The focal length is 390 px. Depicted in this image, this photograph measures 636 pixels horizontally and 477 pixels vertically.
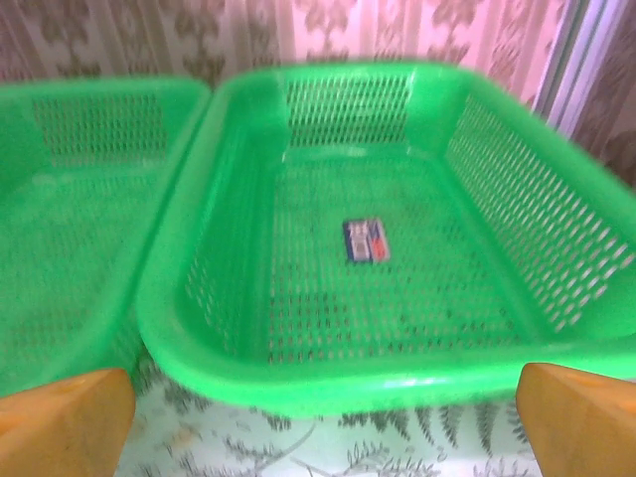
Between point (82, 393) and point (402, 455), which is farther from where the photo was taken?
point (402, 455)

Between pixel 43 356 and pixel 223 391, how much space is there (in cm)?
19.3

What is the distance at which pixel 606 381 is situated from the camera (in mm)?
78

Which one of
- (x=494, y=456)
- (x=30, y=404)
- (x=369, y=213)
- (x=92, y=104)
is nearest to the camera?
(x=30, y=404)

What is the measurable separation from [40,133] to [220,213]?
294 mm

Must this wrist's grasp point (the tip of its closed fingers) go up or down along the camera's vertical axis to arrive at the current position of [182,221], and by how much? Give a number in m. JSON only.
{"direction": "up", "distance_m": 0.045}

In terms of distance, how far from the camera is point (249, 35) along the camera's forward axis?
1.396 ft

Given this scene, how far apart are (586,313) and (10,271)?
16.80 inches

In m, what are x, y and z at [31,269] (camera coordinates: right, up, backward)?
(-0.243, -0.026, -0.322)

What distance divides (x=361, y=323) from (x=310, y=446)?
3.47 inches

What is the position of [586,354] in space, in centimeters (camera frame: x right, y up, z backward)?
(10.0, -4.4, -14.5)

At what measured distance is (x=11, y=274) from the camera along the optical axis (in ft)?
1.04

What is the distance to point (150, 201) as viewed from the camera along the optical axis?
226 mm

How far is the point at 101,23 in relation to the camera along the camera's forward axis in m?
0.41

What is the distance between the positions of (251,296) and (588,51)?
0.45m

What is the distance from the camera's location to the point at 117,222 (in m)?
0.37

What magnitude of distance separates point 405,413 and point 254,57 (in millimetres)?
396

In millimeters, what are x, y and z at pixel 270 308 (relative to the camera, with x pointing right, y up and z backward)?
(-37, -51, -284)

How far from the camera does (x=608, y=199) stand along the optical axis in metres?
0.22

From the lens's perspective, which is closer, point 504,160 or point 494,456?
point 494,456

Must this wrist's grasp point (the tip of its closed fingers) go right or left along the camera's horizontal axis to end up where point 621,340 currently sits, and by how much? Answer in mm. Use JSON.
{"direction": "right", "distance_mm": 118}

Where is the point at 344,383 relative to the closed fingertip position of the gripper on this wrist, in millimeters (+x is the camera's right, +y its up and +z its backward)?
(7, -16, -45)

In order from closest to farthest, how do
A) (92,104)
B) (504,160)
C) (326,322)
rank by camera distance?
(326,322) < (504,160) < (92,104)

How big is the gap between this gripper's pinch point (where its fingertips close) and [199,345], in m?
0.08

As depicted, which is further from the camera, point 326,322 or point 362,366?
point 326,322

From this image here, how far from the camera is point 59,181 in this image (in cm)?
42.5

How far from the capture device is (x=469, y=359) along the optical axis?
0.14 m
